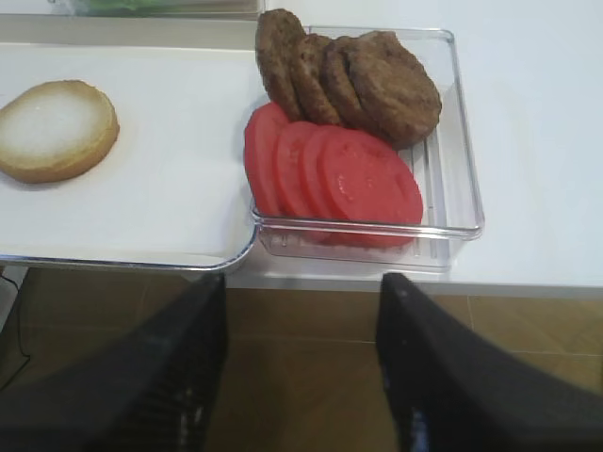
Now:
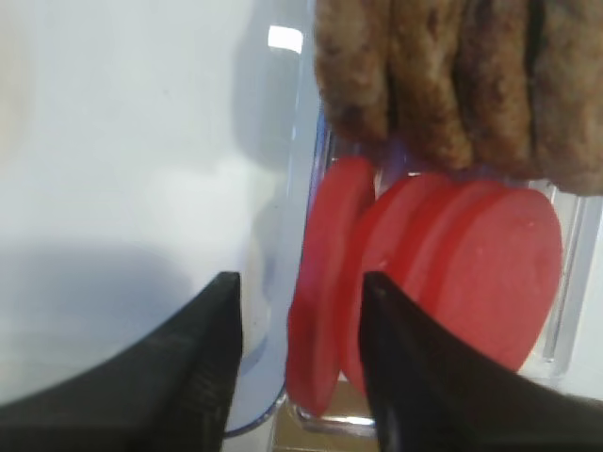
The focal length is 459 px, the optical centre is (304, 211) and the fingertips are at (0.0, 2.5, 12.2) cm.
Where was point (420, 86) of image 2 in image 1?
[303, 78]
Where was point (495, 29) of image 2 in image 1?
[329, 60]
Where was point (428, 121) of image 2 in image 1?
[309, 92]
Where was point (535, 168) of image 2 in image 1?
[368, 117]
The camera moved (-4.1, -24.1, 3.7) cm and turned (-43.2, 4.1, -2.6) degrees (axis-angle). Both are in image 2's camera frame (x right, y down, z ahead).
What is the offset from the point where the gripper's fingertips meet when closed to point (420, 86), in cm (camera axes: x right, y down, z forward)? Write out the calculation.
Same point in image 1: (303, 78)
Lens distortion: small
Without the rotation = (303, 78) rotated by (43.2, -4.1, 2.6) degrees = (277, -567)
Disparity in y = -567 - 86 = -653 px
Pixels from centre = -567 - 211 = -778 px
Depth = (focal length · move down - pixels from centre · move ahead) / disparity = (459 · (-24.1) - (-778) · 3.7) / (-653) = (-11061.9 - (-2878.6)) / (-653) = -8183.3 / (-653) = 12.5 cm
Right of the camera = (x - centre x) · depth / focal length = (420 - 304) · 12.5 / 459 = 3.2 cm
Down from the camera = (y - centre y) · depth / focal length = (86 - 211) · 12.5 / 459 = -3.4 cm
From the fingertips = (right, down, depth) - fingertips = (3.2, -3.4, 12.5) - (0.0, 2.5, 12.2) = (3.2, -5.9, 0.3) cm
Would closing now pinch that exact spot? no
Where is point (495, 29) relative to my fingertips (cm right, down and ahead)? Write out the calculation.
Same point in image 1: (329, 60)
Lens distortion: small
Without the rotation = (329, 60) rotated by (43.2, -4.1, 2.6) degrees = (329, -626)
Disparity in y = -626 - 29 = -655 px
Pixels from centre = -626 - 211 = -837 px
Depth = (focal length · move down - pixels from centre · move ahead) / disparity = (459 · (-24.1) - (-837) · 3.7) / (-655) = (-11061.9 - (-3096.9)) / (-655) = -7965 / (-655) = 12.2 cm
Right of the camera = (x - centre x) · depth / focal length = (495 - 304) · 12.2 / 459 = 5.1 cm
Down from the camera = (y - centre y) · depth / focal length = (29 - 211) · 12.2 / 459 = -4.8 cm
From the fingertips = (right, down, depth) - fingertips = (5.1, -4.8, 12.2) - (0.0, 2.5, 12.2) = (5.1, -7.3, 0.0) cm
Would closing now pinch that exact spot? no
